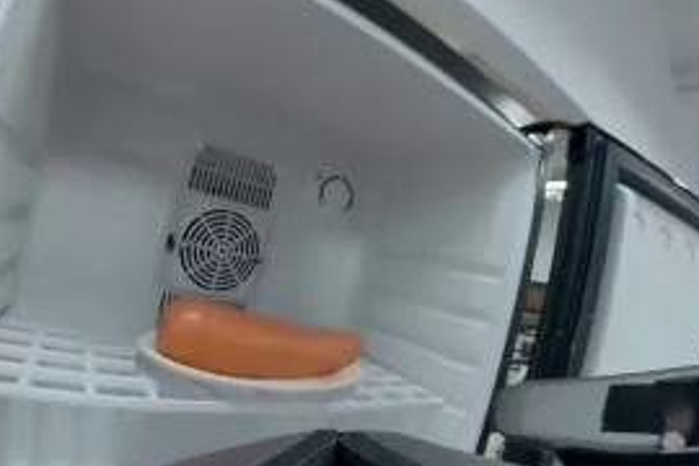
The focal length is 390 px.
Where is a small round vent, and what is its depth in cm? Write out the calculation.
Pixel: (218, 242)
Opposite edges: (179, 251), (260, 251)
Apparent size = 260 − 179 = 81 px
True size ≈ 8.0 cm
Depth = focal length × true size / apparent size = 390 × 8.0 / 81 = 38.5 cm
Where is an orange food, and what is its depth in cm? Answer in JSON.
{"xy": [210, 337], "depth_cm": 23.6}
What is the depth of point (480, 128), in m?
0.294
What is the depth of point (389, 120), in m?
0.318
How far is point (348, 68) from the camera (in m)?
0.250
